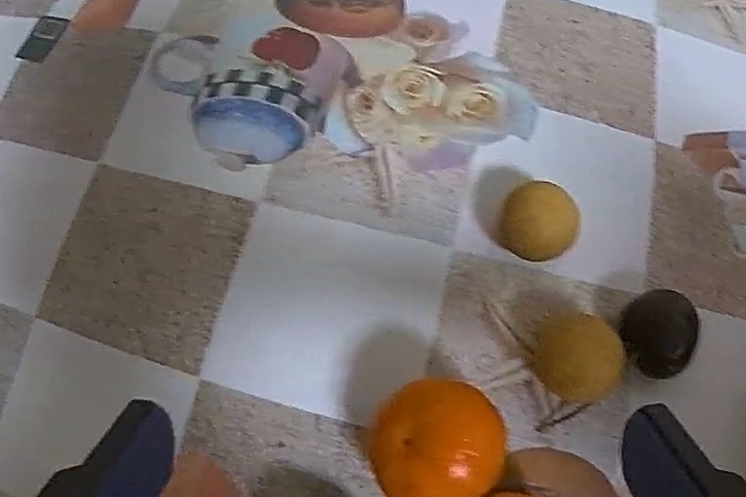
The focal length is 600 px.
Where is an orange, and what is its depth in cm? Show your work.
Position in the image: (438, 436)
Opposite edges: (369, 446), (505, 446)
Apparent size = 505 − 369 = 136 px
Physical size ≈ 3.5 cm
Distance from the camera = focal length × physical size / apparent size = 600 × 3.5 / 136 = 15.4 cm
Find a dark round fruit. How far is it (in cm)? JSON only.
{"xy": [659, 326], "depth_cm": 16.6}
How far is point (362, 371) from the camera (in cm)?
17.8
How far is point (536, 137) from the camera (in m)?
0.208
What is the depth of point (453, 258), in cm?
19.2
